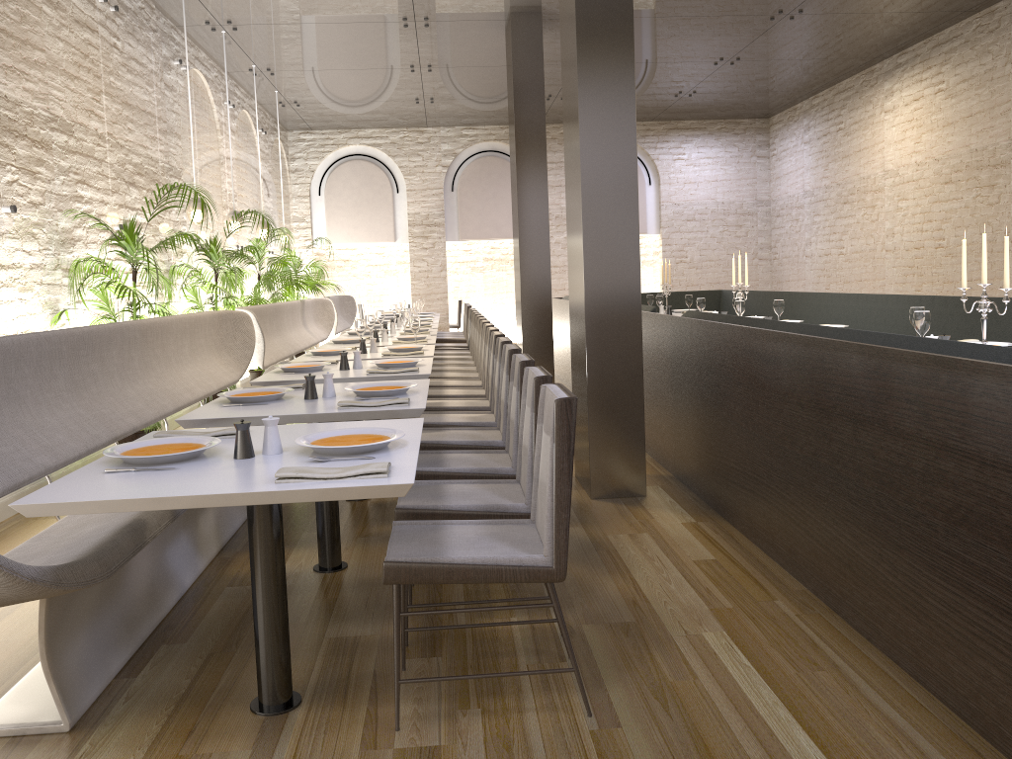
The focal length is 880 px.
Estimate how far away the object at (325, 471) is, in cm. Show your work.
Endpoints: (275, 474), (389, 469)
Physical size ≈ 29.0 cm
Size in the image = sqrt((389 - 275)^2 + (474 - 469)^2) = 114 px
Distance = focal length * physical size / size in the image = 880 * 29.0 / 114 = 223.9 cm
